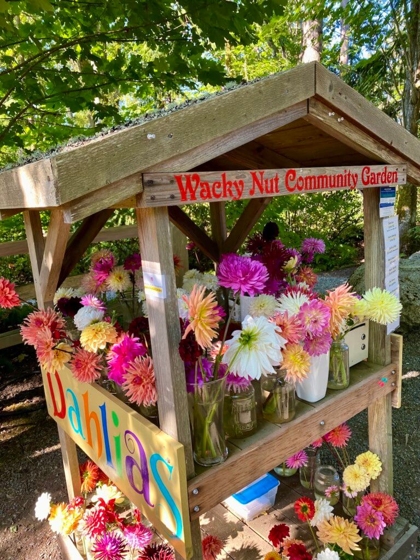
The glass jar vase seen at (208,422) vs the white ceramic vase seen at (315,379), which is nearer the lens? Answer: glass jar vase
How far away does the wooden support post seen at (378,342) sit from the point where this was shot in feet? Round it. Digits only. Answer: 6
depth from camera for the mason jar seen at (240,412)
In feet, please. Round it. Digits only. Answer: 5
Next: the spot at (167,50) or the spot at (151,465), which is closer to the camera? Answer: spot at (151,465)
